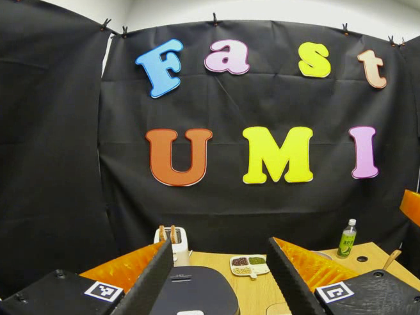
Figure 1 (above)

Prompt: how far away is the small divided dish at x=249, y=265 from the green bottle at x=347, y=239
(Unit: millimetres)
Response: 409 millimetres

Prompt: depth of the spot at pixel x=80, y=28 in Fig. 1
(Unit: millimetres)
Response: 679 millimetres

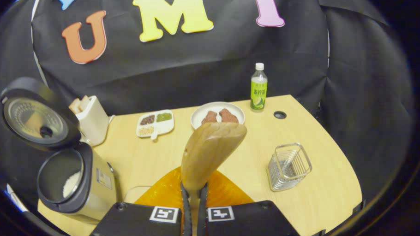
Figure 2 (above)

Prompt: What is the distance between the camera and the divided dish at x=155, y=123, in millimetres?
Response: 574 millimetres

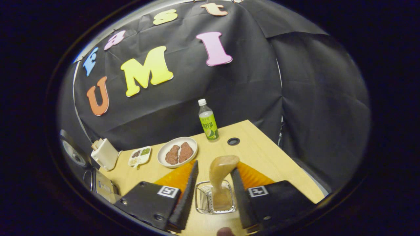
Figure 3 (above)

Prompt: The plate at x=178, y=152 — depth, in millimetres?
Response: 450 millimetres

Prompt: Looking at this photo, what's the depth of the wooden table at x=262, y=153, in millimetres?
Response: 326 millimetres

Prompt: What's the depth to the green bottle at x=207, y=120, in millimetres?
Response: 421 millimetres

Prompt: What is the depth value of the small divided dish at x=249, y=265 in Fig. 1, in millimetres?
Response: 691 millimetres

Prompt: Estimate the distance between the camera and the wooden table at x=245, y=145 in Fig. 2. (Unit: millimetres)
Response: 461 millimetres

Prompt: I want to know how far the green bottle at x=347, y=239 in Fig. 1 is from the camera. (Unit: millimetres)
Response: 620 millimetres

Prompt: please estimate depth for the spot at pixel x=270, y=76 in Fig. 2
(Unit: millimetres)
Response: 744 millimetres

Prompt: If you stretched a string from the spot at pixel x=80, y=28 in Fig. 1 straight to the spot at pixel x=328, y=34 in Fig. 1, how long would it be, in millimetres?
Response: 1312 millimetres

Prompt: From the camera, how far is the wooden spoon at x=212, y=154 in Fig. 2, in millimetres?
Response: 89 millimetres

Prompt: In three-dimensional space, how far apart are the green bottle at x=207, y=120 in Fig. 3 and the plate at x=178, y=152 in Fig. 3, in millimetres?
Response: 218 millimetres

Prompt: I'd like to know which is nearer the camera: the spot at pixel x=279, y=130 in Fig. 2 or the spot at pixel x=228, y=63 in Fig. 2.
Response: the spot at pixel x=279, y=130 in Fig. 2

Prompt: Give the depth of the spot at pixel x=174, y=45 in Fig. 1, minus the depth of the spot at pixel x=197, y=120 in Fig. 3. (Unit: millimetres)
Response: 250 millimetres

